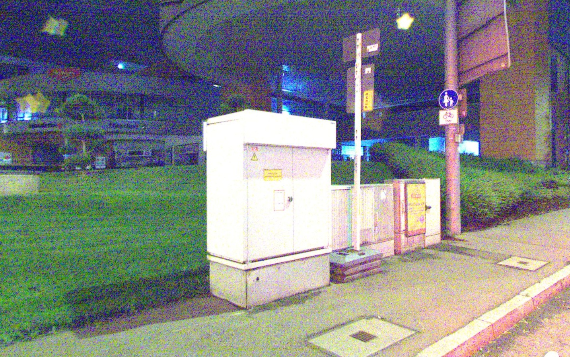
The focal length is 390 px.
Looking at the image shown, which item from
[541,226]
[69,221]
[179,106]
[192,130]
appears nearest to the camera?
[69,221]

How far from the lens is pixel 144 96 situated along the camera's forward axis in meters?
55.7

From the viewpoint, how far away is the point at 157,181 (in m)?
10.8

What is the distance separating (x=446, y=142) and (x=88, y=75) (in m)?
54.7

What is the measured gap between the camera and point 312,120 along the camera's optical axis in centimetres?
438

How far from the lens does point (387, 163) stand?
1588 centimetres

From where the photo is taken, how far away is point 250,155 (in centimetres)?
395

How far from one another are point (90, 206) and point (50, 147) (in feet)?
199

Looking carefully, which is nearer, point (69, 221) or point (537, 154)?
point (69, 221)

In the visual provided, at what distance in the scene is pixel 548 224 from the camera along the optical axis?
9.72 m

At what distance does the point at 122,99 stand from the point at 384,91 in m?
37.2

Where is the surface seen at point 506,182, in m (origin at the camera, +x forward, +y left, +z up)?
(10.92, -6.15, -0.11)

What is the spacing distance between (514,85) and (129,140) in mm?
58096

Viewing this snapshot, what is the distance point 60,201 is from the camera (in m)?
6.64

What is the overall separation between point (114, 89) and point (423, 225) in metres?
48.6

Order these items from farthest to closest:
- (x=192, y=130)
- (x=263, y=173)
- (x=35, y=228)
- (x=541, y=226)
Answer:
(x=192, y=130)
(x=541, y=226)
(x=35, y=228)
(x=263, y=173)

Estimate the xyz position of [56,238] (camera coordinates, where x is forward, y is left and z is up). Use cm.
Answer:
(523, 299, -75)

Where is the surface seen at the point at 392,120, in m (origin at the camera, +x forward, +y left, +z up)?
(47.28, -12.97, 6.78)

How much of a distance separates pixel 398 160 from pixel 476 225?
479 centimetres

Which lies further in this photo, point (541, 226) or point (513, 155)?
point (513, 155)

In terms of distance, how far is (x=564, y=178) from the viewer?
63.7 ft

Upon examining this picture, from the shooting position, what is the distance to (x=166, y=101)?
197 feet

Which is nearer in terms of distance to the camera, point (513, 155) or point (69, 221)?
point (69, 221)
